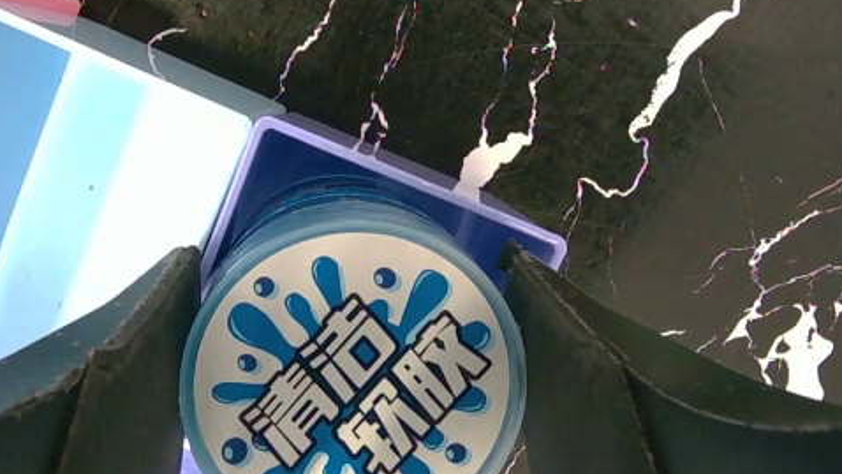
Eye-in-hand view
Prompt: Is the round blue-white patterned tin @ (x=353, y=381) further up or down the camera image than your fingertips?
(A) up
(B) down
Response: B

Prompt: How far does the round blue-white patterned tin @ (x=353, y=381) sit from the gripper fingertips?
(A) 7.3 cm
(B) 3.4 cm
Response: B

